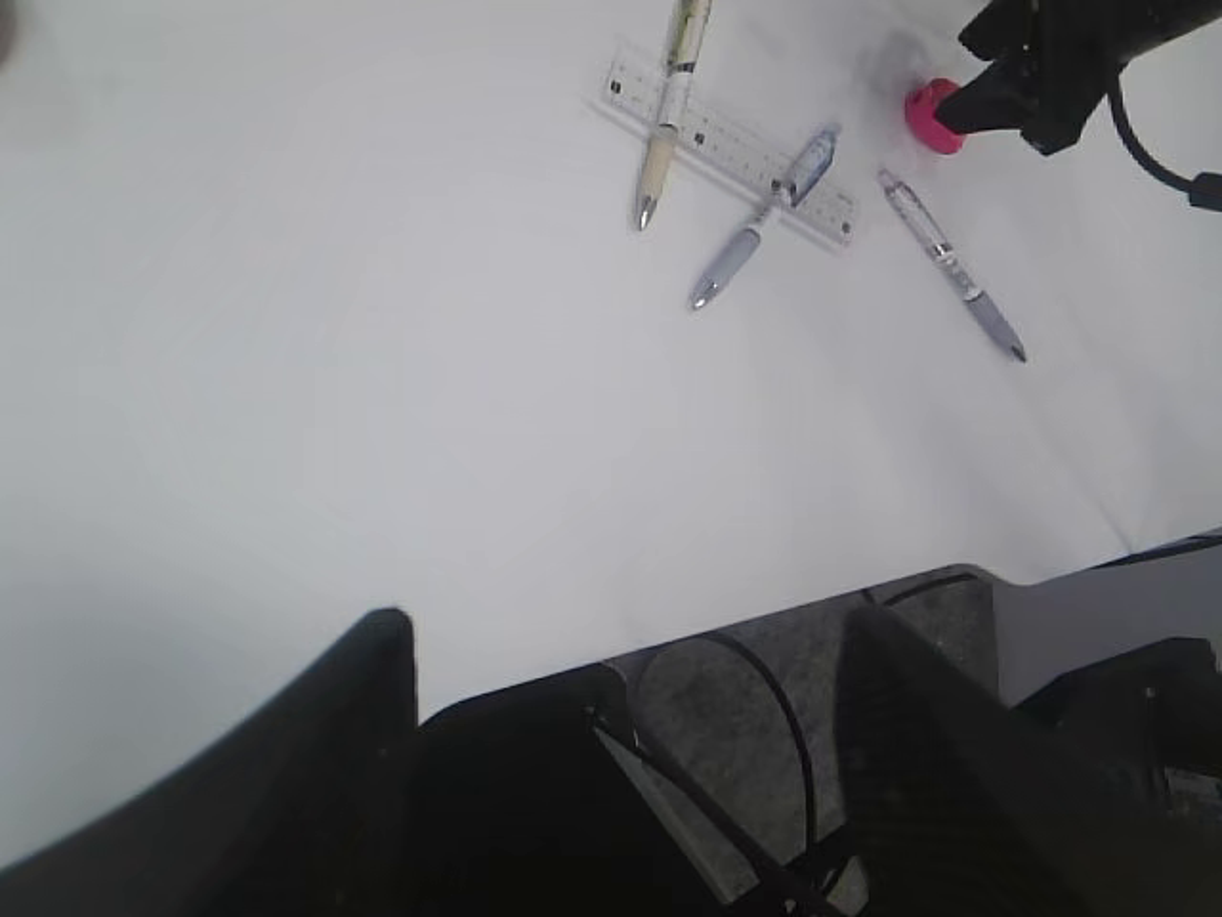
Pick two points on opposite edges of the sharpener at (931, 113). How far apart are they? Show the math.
Real size ~ 4.0 cm
Endpoints: (928, 83), (936, 152)
Size in the image = sqrt((936 - 928)**2 + (152 - 83)**2) = 69 px
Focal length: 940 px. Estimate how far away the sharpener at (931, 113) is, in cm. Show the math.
Depth = focal length * real size / size in the image = 940 * 4.0 / 69 = 54.5 cm
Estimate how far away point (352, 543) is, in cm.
38.3
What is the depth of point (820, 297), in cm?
52.7
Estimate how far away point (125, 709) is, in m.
0.337
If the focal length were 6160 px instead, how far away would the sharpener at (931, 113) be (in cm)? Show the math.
Depth = focal length * real size / size in the image = 6160 * 4.0 / 69 = 357.1 cm
